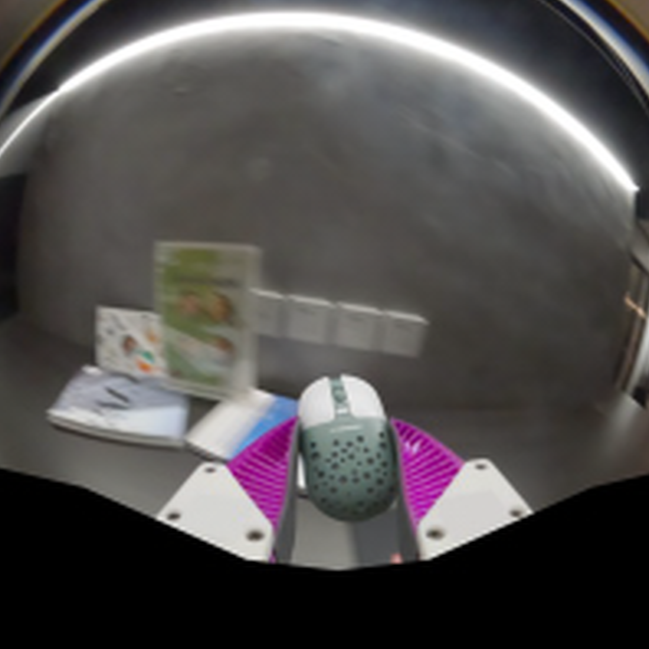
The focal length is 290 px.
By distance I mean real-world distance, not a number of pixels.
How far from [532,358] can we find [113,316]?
1.100 meters

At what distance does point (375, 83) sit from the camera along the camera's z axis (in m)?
0.456

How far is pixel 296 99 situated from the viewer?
0.468 metres

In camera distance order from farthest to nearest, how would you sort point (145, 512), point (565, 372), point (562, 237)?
point (565, 372) → point (562, 237) → point (145, 512)

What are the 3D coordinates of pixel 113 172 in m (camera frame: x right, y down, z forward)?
(-0.545, -0.373, 0.487)

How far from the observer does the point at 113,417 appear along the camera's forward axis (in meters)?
0.398

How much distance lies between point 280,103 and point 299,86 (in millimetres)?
61

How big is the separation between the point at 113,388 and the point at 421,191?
784 millimetres

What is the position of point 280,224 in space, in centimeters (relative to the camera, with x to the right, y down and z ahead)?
(-9.0, -19.8, 54.4)

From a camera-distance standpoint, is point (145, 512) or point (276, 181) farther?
point (276, 181)

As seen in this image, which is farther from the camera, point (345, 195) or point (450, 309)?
point (450, 309)

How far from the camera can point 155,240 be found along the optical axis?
1.787 feet

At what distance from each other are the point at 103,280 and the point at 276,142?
0.544 meters

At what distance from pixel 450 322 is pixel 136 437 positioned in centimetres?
68.1

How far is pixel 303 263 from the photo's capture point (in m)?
0.567

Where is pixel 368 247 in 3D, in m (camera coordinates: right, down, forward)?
(0.089, -0.155, 0.560)

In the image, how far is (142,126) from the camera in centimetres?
46.0

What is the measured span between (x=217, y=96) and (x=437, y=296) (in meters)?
0.684

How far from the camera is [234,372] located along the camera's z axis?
1.797 feet

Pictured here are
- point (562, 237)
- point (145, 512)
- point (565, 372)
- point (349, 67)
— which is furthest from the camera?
point (565, 372)

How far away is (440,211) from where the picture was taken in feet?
1.772

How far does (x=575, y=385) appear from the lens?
0.685 meters

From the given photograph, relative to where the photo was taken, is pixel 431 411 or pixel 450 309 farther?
pixel 431 411
